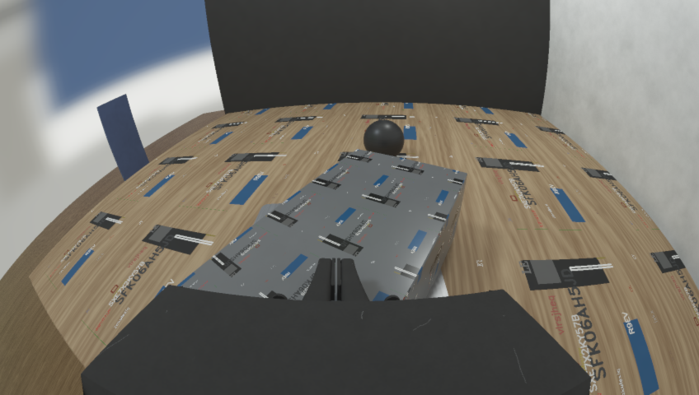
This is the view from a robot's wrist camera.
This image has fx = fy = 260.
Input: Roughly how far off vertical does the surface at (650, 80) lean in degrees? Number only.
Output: 0
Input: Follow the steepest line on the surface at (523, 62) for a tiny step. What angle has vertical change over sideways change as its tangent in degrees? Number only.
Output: 90
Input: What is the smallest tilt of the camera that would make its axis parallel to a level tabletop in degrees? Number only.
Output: 34
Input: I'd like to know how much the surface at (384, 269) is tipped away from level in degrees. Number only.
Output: 0
